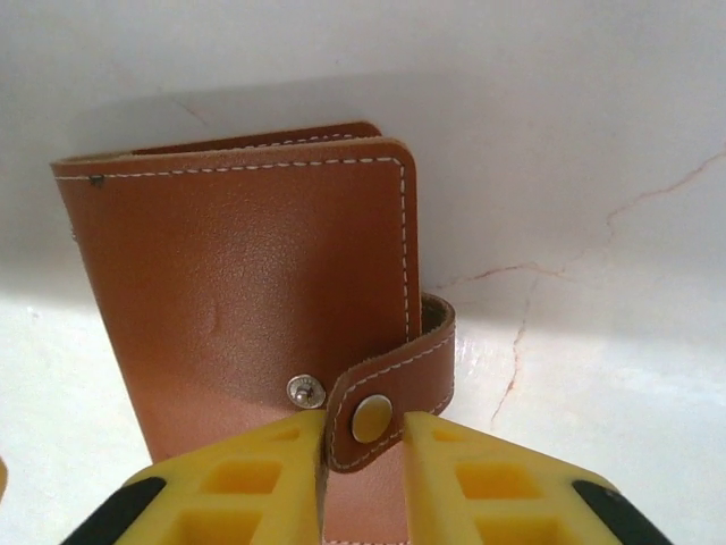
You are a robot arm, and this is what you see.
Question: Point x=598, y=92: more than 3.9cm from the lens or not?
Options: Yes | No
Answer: Yes

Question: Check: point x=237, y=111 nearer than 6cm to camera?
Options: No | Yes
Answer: No

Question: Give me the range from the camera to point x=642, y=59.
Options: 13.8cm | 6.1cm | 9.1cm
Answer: 9.1cm

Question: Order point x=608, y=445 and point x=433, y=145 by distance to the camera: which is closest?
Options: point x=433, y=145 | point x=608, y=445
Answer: point x=433, y=145

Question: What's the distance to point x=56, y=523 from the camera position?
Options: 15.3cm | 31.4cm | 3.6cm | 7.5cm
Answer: 15.3cm

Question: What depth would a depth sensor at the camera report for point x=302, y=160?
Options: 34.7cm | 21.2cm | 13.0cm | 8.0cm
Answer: 8.0cm

